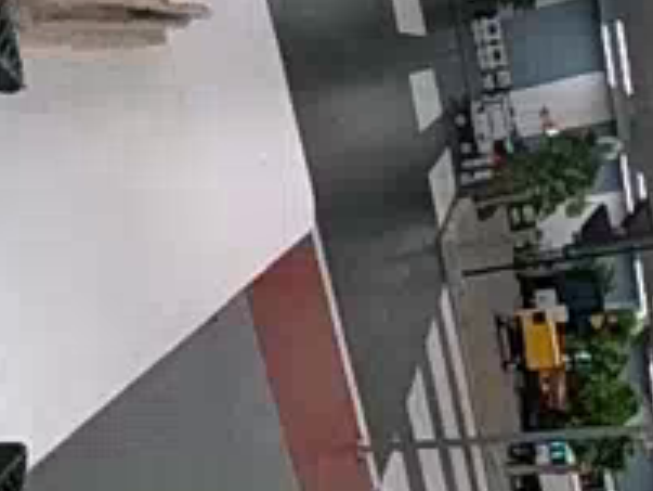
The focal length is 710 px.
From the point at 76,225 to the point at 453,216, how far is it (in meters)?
7.39

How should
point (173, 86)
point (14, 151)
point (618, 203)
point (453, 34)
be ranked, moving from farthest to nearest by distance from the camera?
point (618, 203)
point (453, 34)
point (173, 86)
point (14, 151)

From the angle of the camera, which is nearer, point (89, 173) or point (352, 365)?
point (89, 173)

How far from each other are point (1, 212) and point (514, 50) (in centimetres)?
1456.1

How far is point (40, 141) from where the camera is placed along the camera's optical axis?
330 mm

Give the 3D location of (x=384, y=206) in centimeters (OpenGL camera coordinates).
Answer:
(39.7, 26.5, -487.3)

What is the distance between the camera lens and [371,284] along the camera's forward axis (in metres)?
4.21

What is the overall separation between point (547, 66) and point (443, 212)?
792.6 cm

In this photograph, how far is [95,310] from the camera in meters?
0.34

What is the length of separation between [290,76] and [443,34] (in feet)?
22.73

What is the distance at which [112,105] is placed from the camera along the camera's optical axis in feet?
1.27

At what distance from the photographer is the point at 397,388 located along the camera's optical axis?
4.30m

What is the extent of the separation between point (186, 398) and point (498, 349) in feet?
24.27

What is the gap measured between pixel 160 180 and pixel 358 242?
371.1cm

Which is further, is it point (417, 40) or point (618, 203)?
point (618, 203)

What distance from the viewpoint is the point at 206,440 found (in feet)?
7.29

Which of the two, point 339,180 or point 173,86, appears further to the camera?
point 339,180

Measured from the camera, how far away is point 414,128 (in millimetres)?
6521

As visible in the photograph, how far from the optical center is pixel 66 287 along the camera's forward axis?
1.072 feet

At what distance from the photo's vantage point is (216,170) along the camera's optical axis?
19.35 inches

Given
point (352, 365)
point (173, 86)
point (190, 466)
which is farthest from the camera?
point (352, 365)

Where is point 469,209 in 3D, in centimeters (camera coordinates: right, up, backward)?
(173.9, 43.2, -870.6)

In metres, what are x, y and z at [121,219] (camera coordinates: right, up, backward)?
(-0.110, 0.014, -0.377)
